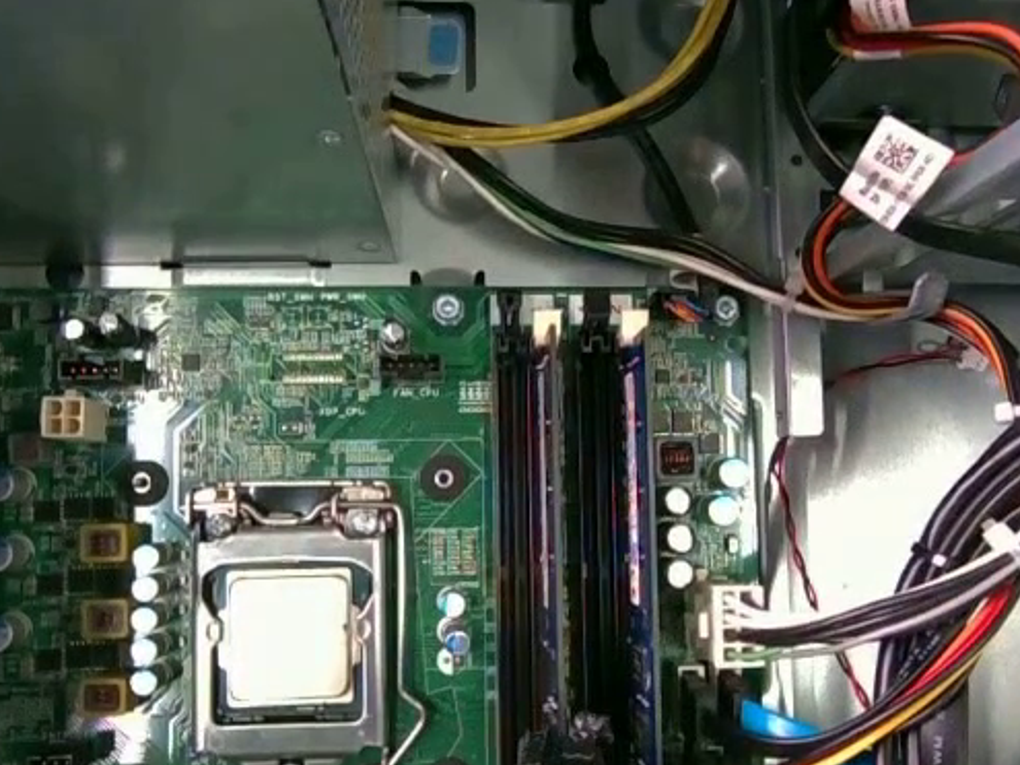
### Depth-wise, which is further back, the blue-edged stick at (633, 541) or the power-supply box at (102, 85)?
the blue-edged stick

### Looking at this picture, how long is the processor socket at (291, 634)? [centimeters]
6.6 centimetres

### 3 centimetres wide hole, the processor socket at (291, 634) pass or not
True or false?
false

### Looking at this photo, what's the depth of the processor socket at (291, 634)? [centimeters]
19.7 centimetres

